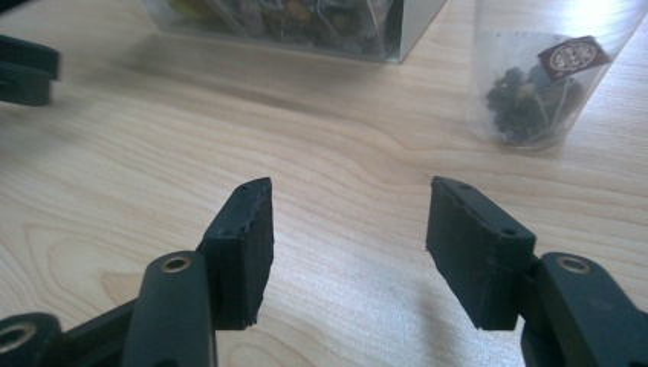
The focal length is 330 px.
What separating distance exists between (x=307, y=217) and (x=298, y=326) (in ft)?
0.161

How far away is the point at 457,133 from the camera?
17.4cm

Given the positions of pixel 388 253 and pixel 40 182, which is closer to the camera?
pixel 388 253

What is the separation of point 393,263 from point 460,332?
0.034 m

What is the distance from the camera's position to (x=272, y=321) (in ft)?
0.418

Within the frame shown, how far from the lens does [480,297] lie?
0.073 metres

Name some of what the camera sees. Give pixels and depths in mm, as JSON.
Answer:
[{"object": "organizer", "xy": [306, 23], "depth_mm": 220}, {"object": "cup", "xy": [538, 84], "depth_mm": 137}]

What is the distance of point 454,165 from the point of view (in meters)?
0.161

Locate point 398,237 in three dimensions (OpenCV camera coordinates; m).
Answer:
(0.032, 0.023, 0.142)

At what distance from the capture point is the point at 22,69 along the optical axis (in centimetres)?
21.6

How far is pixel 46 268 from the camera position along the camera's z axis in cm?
16.3

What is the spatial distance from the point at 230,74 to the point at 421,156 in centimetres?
16.4

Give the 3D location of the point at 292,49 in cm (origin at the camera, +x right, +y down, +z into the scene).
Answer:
(-2.3, -10.6, 26.0)

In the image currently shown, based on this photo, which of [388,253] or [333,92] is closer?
[388,253]

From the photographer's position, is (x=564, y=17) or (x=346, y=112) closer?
(x=564, y=17)

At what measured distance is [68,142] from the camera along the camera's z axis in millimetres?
231

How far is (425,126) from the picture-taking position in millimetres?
181

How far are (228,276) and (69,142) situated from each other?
0.759ft
